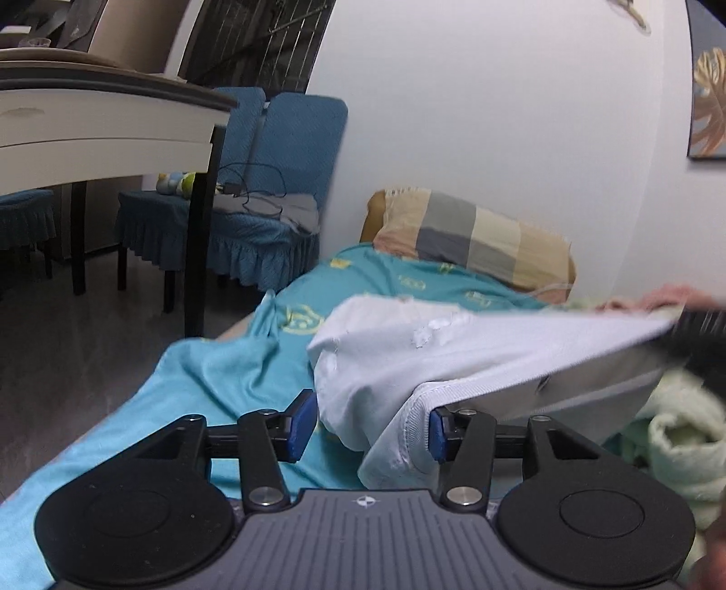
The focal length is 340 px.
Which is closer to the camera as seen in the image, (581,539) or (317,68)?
(581,539)

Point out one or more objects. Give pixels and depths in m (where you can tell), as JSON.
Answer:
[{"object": "stitched hem", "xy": [484, 385]}, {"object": "teal patterned bed sheet", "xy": [218, 371], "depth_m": 0.346}]

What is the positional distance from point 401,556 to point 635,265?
5.079 ft

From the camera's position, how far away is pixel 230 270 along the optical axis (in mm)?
1094

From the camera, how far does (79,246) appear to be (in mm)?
981

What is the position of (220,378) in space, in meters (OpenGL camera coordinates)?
(-0.158, -0.066, -0.338)

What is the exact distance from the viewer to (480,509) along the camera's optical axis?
0.056m

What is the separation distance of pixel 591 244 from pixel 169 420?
1511 millimetres

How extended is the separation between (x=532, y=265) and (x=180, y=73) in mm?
2096

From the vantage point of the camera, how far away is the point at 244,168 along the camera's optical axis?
126.4cm

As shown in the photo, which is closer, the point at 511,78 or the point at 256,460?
the point at 256,460

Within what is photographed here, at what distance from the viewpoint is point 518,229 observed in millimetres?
1086

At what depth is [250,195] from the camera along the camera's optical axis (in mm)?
1200

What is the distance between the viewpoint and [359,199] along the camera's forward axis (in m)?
1.345

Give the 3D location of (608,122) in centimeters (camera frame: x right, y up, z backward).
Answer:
(102.8, 83.1, -98.4)

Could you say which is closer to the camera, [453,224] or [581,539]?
[581,539]

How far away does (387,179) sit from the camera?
1.291 metres
